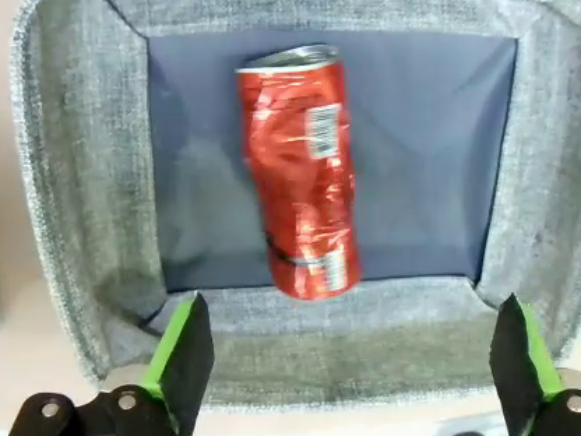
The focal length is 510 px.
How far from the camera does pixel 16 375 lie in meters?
0.348

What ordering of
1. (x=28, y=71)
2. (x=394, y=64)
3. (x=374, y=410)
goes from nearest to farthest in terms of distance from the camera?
(x=28, y=71), (x=394, y=64), (x=374, y=410)

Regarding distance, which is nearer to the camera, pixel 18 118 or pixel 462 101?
pixel 18 118

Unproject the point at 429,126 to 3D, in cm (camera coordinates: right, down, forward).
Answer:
(7.8, -5.1, 27.6)

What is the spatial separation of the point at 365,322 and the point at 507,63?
185 millimetres

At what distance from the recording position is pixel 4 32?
9.48 inches

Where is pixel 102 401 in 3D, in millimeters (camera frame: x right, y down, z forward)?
(-41, 40, 101)

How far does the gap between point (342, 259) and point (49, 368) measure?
9.71 inches

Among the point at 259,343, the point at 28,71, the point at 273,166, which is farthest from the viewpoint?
the point at 259,343

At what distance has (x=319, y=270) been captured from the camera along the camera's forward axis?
25.4 centimetres

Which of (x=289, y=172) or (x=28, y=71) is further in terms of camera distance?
(x=289, y=172)

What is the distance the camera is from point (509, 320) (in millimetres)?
127

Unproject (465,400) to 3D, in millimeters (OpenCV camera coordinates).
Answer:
(144, 155, 390)

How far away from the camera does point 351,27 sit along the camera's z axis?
24.8cm

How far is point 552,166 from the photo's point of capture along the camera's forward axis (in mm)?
277

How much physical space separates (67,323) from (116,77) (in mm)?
127

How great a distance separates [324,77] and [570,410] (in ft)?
0.567

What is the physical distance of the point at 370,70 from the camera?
26.1 cm

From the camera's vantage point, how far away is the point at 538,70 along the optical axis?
0.259 metres

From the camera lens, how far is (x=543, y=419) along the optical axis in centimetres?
8.7

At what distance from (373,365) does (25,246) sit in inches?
9.14

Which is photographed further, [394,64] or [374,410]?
[374,410]

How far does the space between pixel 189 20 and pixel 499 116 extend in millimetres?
182
